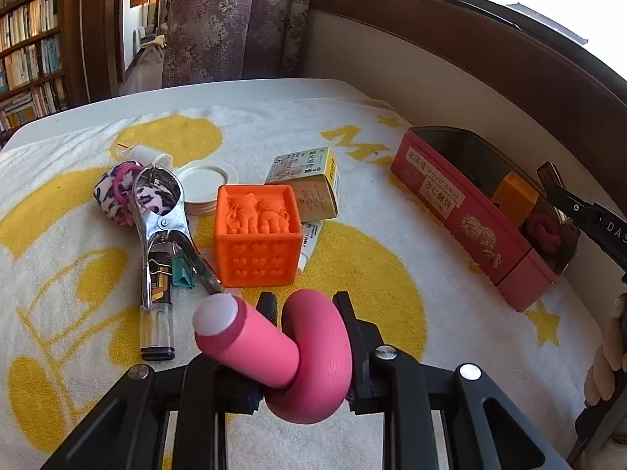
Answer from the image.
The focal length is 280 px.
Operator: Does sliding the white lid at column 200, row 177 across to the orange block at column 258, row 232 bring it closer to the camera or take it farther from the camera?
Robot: closer
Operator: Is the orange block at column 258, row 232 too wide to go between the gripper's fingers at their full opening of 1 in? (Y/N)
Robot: Y
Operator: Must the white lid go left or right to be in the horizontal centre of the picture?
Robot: right
